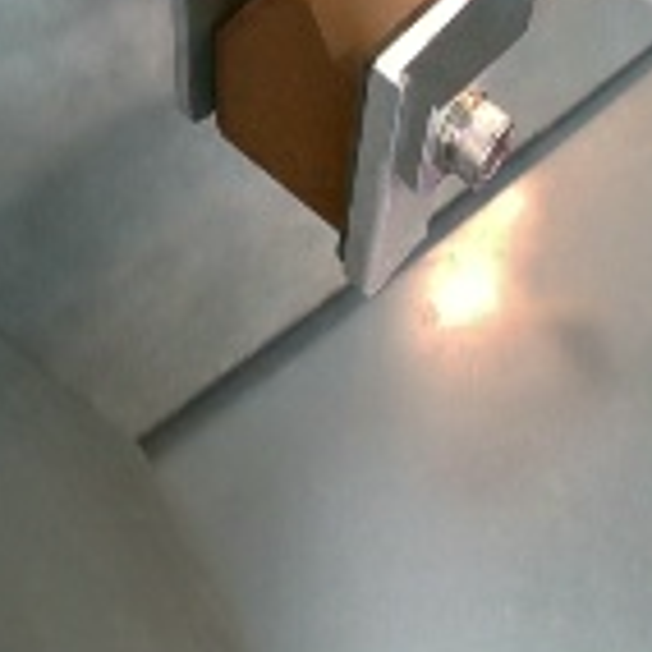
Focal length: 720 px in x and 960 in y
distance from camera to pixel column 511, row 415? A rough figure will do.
Approx. 31 cm
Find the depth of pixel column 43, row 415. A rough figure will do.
Approx. 24 cm
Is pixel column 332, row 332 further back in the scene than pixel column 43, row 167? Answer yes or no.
Yes
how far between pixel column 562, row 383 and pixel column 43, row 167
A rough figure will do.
Approx. 22 cm
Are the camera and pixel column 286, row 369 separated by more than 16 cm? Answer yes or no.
Yes
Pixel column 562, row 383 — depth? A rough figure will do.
Approx. 32 cm
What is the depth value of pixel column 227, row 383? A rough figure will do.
Approx. 30 cm
